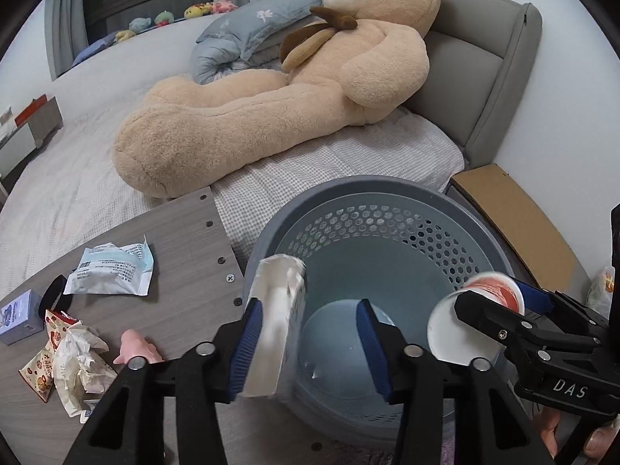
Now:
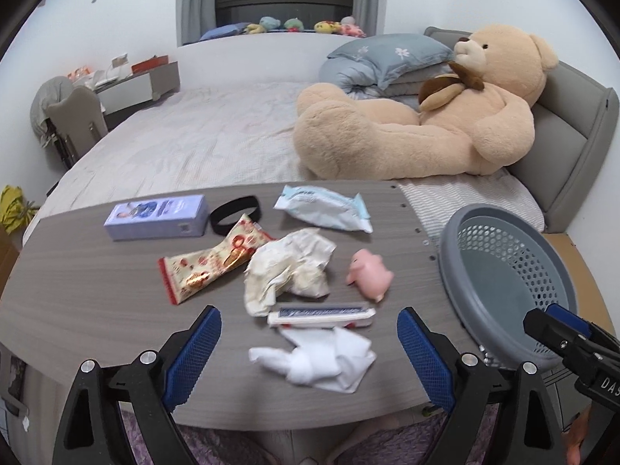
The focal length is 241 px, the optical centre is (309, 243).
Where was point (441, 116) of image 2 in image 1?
[307, 70]
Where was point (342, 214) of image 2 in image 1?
[116, 279]
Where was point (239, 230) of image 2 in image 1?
[49, 326]
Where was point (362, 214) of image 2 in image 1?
[146, 265]
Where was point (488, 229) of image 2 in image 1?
[355, 210]
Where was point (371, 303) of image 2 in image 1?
hidden
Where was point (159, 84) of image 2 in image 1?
[40, 129]
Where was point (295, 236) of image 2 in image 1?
[72, 334]
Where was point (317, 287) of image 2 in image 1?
[98, 385]
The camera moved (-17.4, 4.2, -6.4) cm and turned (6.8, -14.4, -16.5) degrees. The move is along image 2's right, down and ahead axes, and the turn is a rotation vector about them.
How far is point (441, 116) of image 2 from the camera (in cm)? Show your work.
In image 1: (307, 70)
Lens distortion: too large to triangulate
Depth ≈ 61.7 cm
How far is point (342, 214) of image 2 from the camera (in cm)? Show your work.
In image 1: (116, 279)
Lens distortion: too large to triangulate
Depth ≈ 26.8 cm
